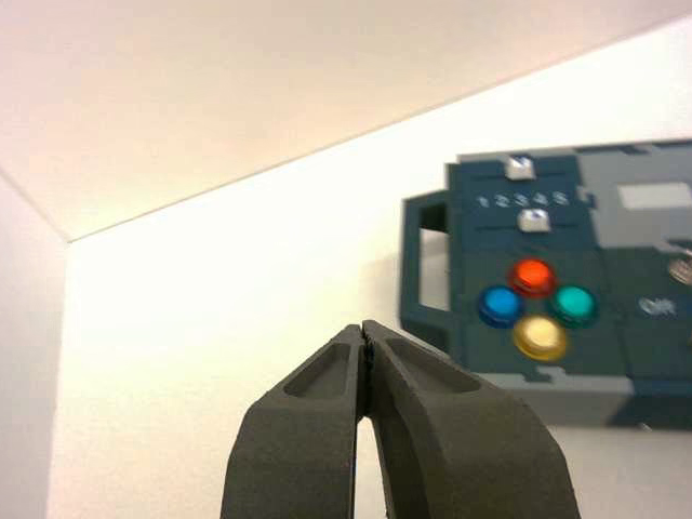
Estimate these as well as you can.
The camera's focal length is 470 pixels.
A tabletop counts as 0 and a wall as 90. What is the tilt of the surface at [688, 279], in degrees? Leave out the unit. 1
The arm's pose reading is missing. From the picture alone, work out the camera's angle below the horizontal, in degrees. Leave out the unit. 53
